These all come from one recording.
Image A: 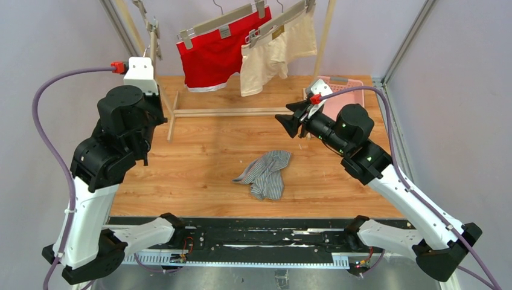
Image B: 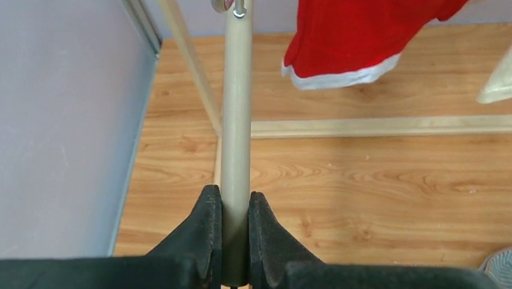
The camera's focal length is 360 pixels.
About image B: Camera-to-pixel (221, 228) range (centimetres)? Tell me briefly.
The camera is 10.0 cm from pixel (221, 228).
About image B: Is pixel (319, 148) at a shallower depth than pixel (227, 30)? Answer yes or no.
no
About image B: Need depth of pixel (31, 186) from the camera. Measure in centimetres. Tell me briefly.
The camera is 46.7 cm from pixel (31, 186).
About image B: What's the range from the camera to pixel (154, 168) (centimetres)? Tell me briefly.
Looks like 66.6 cm.
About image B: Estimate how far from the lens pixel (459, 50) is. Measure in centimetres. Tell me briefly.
Close to 70.0 cm.
